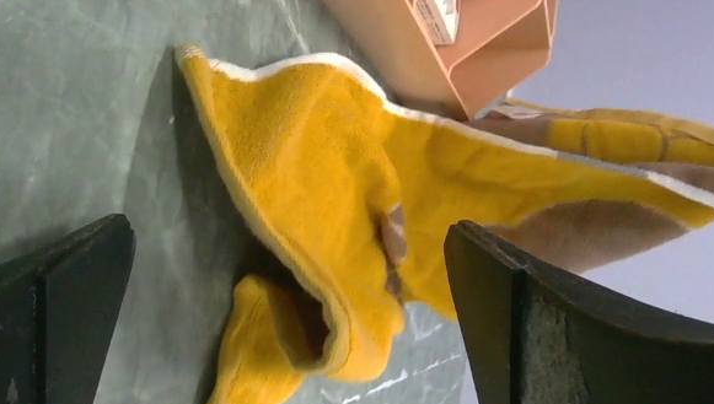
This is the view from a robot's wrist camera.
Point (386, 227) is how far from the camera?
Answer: 33 centimeters
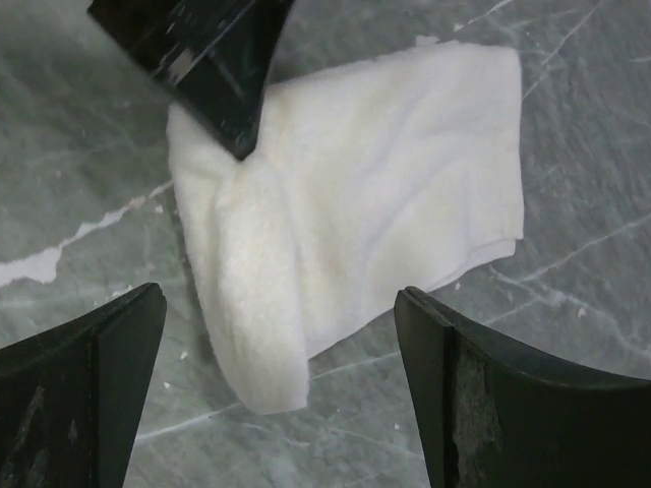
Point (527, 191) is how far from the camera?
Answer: 37 centimeters
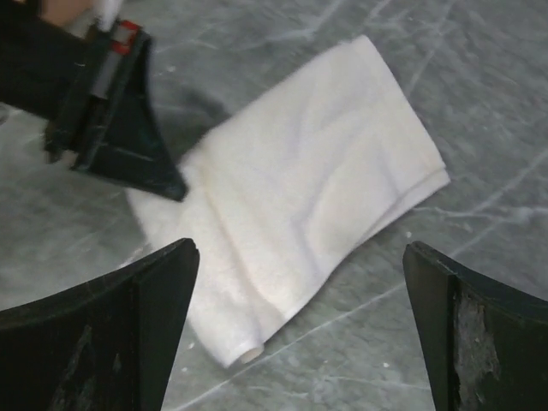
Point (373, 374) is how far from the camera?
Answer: 29 centimeters
